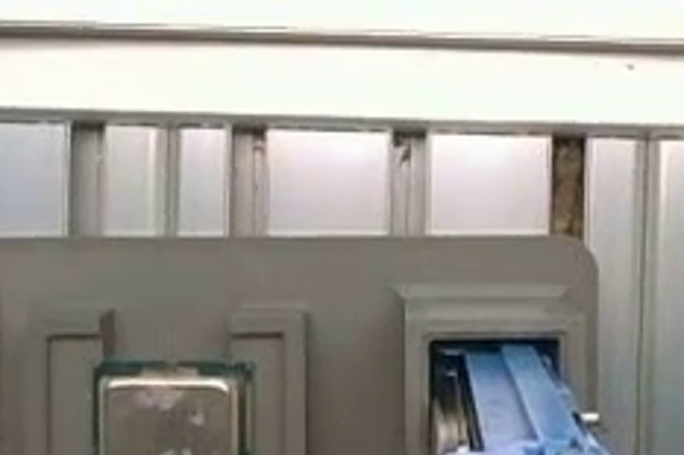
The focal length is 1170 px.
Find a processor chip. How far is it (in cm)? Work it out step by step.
Location: (168, 418)
Edge pixels: (95, 441), (245, 441)
Span in pixels = 245 - 95 = 150 px
Physical span ≈ 3.5 cm
Depth = focal length · physical span / span in pixels = 1170 · 3.5 / 150 = 27.3 cm
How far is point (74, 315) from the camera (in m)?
0.269
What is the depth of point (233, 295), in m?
0.276
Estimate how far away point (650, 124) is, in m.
0.292
